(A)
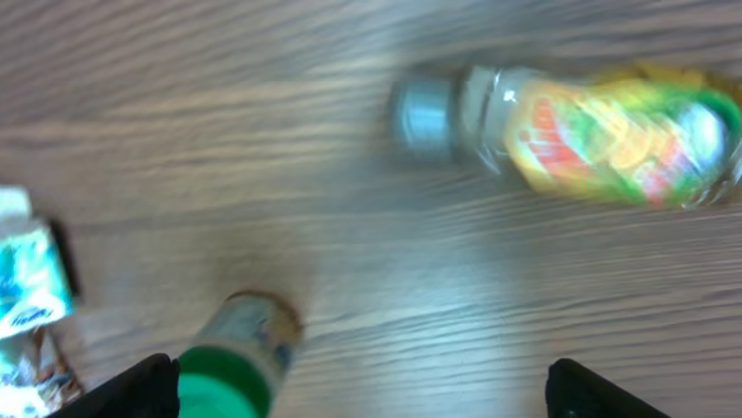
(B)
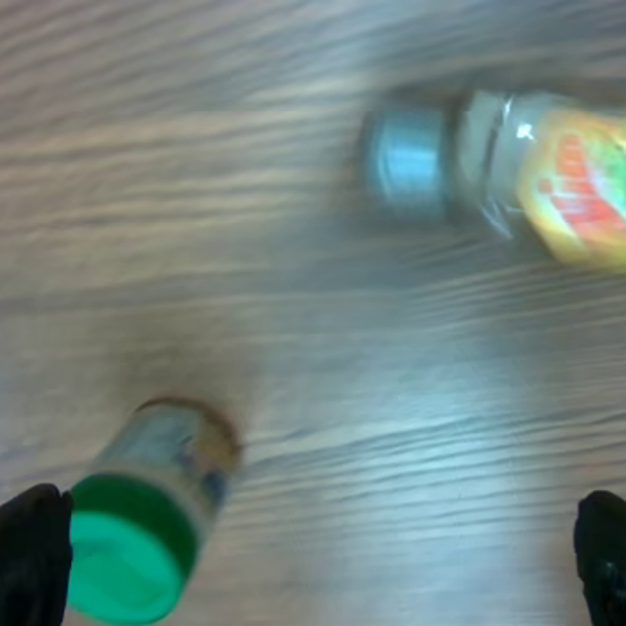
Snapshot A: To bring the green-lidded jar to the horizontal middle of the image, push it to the right.
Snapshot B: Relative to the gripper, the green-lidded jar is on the left.
